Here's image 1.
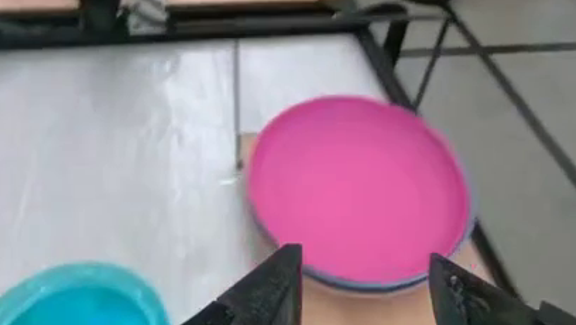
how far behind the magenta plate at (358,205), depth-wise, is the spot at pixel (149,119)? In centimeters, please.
15.5 centimetres
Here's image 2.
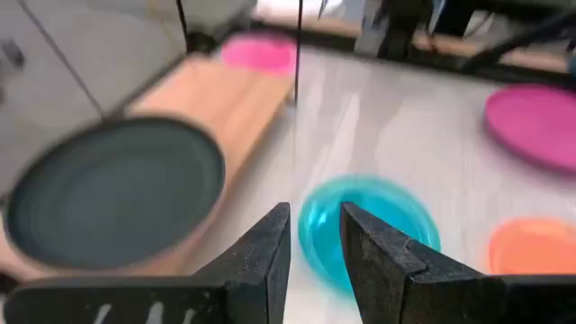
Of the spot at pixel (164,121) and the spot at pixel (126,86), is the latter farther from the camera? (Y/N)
Y
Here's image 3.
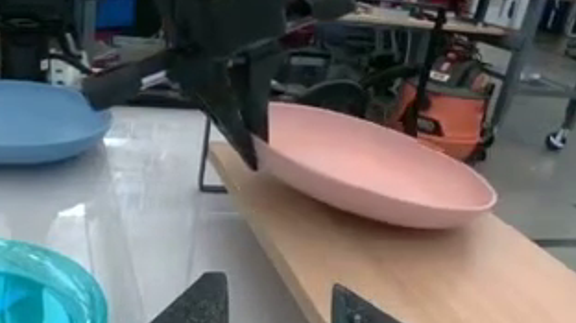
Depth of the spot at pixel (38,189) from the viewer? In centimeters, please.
47.2 centimetres
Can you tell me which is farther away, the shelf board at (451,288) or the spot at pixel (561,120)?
The spot at pixel (561,120)
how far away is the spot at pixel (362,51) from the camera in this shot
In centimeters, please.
385.0 centimetres
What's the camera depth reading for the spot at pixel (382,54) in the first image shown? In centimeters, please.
64.8 centimetres
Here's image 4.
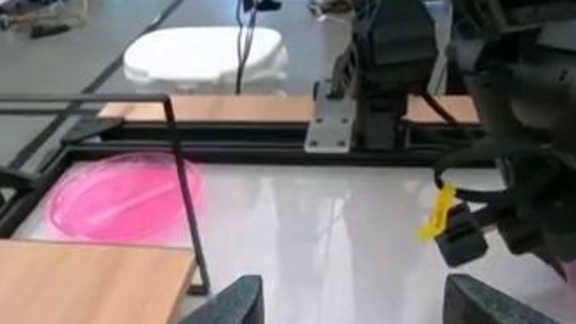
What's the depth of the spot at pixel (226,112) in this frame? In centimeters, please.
73.4 centimetres
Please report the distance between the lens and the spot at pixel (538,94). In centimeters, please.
29.1 centimetres
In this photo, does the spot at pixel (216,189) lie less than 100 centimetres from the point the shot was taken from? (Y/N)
Y
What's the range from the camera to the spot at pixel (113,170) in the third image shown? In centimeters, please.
53.5 centimetres
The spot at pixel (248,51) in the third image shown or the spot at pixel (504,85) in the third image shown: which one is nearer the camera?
The spot at pixel (248,51) in the third image shown
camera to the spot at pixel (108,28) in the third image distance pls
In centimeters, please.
385.1 centimetres
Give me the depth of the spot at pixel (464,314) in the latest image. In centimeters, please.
9.1 centimetres
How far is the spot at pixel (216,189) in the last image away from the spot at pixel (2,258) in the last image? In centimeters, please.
22.0 centimetres
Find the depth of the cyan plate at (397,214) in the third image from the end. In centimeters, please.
36.0 centimetres
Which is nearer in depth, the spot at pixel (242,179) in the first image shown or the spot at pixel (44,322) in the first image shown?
The spot at pixel (44,322) in the first image shown
